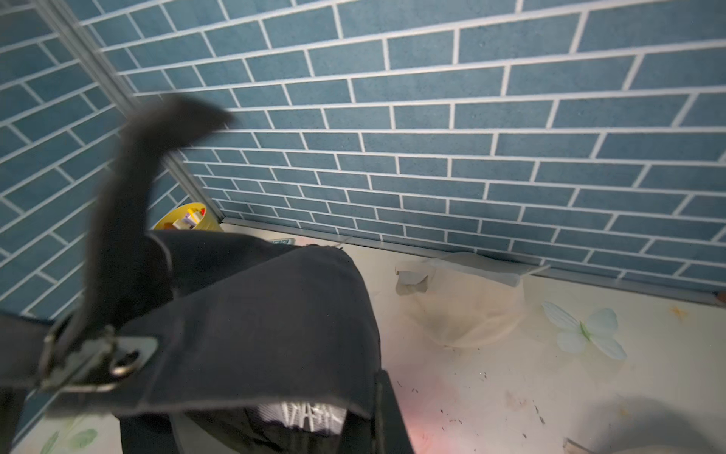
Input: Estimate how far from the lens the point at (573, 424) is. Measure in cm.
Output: 34.9 centimeters
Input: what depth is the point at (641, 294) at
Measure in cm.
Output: 44.8 centimeters
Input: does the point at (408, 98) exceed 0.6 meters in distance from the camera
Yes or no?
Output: No
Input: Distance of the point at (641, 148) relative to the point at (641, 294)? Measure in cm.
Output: 27.0 centimeters
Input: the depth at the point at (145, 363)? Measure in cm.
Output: 6.7 centimeters
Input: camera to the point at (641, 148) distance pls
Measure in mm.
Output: 324 millimeters
